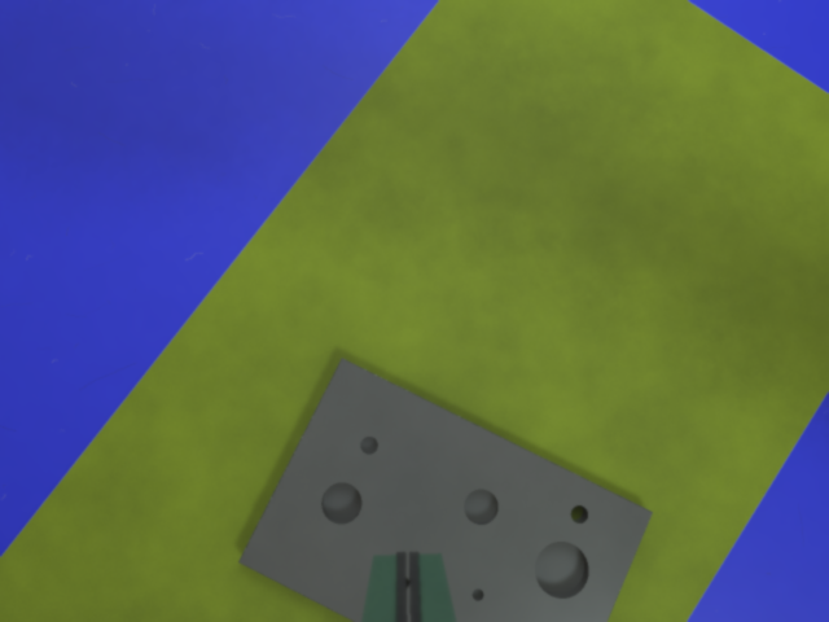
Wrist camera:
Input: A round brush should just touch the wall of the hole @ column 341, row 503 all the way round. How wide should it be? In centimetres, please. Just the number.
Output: 2
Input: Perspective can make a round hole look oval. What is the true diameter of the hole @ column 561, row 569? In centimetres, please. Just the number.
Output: 3
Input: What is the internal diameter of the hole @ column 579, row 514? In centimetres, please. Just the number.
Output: 1
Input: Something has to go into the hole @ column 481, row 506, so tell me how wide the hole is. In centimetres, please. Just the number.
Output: 2
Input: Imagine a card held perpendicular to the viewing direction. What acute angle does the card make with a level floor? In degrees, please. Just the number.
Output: 8
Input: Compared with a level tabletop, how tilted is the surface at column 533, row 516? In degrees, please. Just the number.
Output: 0
